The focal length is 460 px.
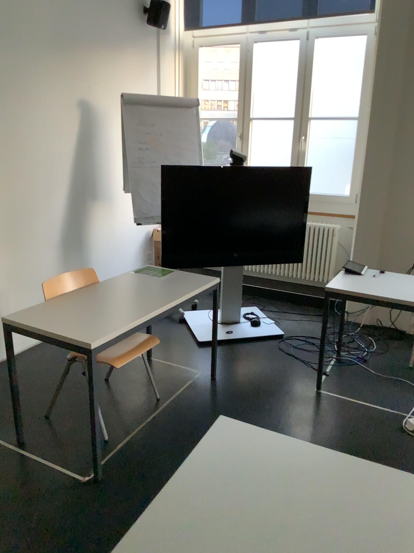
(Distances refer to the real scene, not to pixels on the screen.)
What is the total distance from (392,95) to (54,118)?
8.71 feet

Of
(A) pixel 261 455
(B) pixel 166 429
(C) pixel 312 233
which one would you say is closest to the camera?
(A) pixel 261 455

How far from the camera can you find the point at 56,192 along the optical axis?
3.56 meters

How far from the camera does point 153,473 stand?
89.4 inches

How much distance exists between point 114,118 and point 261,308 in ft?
7.40

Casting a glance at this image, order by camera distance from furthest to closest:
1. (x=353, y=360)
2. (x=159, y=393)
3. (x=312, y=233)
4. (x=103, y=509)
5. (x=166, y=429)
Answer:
(x=312, y=233) → (x=353, y=360) → (x=159, y=393) → (x=166, y=429) → (x=103, y=509)

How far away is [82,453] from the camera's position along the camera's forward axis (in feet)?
7.87

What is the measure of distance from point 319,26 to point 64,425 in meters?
4.02

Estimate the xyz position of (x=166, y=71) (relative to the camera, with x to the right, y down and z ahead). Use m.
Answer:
(-0.42, -2.09, 4.80)

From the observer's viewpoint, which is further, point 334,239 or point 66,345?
point 334,239

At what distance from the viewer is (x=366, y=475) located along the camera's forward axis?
125 cm

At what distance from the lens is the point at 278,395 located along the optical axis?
300cm

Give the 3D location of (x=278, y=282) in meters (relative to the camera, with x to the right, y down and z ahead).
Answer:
(0.76, 0.13, 4.83)

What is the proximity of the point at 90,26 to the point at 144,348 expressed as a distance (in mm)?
2735

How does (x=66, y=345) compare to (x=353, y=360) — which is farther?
(x=353, y=360)

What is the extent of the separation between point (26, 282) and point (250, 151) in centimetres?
274

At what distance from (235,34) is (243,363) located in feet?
10.8

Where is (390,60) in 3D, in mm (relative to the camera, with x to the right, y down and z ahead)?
(1450, -1650, 3598)

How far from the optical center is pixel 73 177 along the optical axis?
12.1 feet

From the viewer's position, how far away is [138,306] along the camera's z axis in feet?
8.08

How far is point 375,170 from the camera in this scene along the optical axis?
12.7 ft

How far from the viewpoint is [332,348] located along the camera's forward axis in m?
3.69
